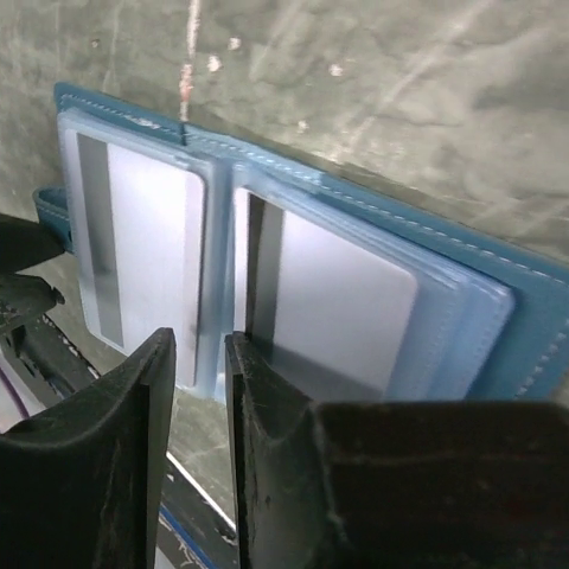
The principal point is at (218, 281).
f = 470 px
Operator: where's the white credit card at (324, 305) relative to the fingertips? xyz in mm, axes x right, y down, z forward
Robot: (29, -11, -34)
